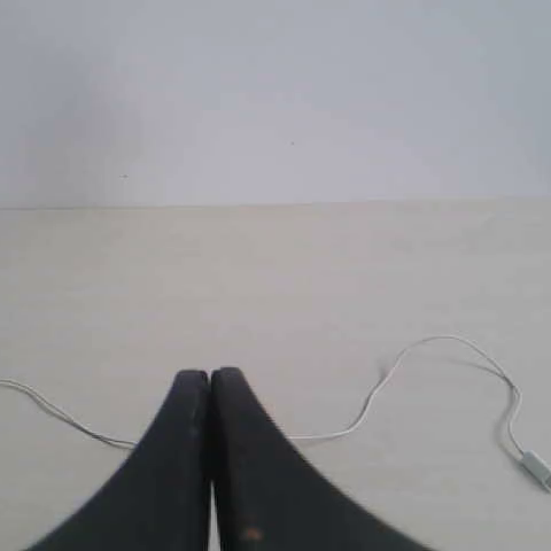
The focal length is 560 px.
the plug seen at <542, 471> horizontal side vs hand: right
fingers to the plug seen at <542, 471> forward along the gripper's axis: 175 millimeters
